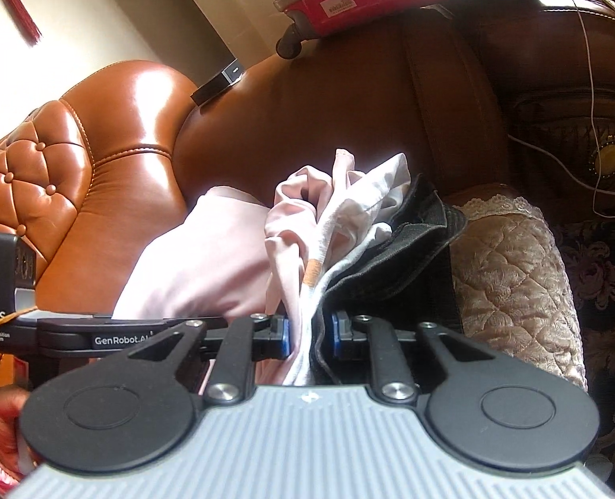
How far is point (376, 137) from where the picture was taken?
14.30 inches

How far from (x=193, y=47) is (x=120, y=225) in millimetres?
1231

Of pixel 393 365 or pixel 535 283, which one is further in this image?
pixel 535 283

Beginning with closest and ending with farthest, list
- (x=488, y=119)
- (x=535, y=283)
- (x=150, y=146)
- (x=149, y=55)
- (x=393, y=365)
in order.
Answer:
(x=393, y=365), (x=535, y=283), (x=488, y=119), (x=150, y=146), (x=149, y=55)

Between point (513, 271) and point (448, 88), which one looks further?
point (448, 88)

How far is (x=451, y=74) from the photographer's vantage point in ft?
0.990

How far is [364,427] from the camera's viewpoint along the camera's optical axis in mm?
49

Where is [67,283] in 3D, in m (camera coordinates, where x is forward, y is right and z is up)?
(0.359, -0.390, -0.054)

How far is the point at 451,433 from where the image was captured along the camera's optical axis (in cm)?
4.3

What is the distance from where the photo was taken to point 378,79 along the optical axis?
0.345 meters

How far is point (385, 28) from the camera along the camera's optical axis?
0.361 metres

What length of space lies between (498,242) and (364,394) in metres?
0.246

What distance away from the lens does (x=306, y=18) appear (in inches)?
15.28

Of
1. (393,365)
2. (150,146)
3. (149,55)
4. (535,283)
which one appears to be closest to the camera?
(393,365)

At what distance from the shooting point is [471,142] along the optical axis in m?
0.315

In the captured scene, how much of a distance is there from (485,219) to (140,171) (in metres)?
0.570

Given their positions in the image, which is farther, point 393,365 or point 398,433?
point 393,365

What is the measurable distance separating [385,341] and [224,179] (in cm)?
47.5

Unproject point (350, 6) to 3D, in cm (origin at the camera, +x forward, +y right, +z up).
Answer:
(35.4, 6.7, 39.5)

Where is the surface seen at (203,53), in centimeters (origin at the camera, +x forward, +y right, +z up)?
(119.1, -53.6, 99.6)

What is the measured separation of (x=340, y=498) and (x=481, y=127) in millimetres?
398

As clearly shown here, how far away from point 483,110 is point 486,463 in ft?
1.297

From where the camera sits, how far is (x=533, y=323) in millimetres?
182
